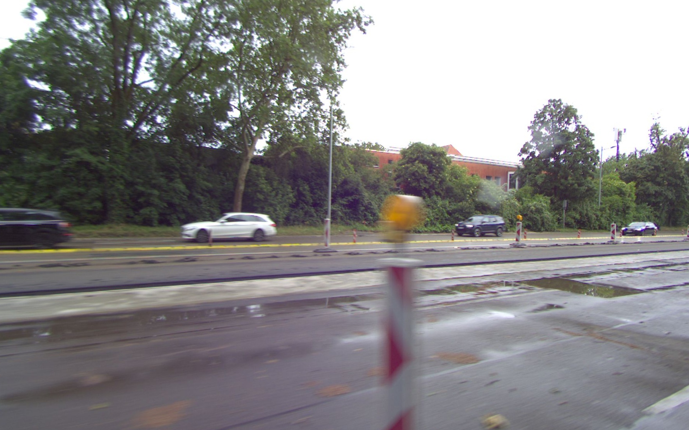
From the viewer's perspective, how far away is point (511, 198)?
117 ft

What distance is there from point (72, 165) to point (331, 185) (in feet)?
53.8

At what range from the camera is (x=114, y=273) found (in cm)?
819

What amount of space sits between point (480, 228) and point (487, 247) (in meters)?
14.1

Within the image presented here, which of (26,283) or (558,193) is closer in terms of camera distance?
(26,283)

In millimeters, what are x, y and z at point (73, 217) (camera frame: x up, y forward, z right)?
(-82, 14241, -10125)

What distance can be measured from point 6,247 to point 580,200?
5022 centimetres

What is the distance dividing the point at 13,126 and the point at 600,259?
1206 inches

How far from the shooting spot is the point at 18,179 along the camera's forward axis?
64.8ft

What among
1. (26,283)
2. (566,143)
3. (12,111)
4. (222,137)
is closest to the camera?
(26,283)

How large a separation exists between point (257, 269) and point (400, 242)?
7.44 meters

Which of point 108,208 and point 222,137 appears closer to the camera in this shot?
point 108,208

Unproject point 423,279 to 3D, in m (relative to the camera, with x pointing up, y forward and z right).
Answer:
(-1.47, 9.03, 1.87)

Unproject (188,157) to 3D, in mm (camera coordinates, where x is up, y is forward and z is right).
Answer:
(3455, 23681, -9661)

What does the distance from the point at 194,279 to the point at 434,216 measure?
1147 inches

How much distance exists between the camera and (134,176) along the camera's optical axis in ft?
68.9

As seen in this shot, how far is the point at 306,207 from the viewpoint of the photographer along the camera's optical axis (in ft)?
93.0

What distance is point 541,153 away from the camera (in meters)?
44.9

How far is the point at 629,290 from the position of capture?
329 inches

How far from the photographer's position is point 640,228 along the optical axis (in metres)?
38.6

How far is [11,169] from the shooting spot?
19578 millimetres

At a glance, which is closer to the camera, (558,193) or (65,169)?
(65,169)

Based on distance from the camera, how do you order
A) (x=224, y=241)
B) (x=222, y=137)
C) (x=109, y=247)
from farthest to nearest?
(x=222, y=137), (x=224, y=241), (x=109, y=247)
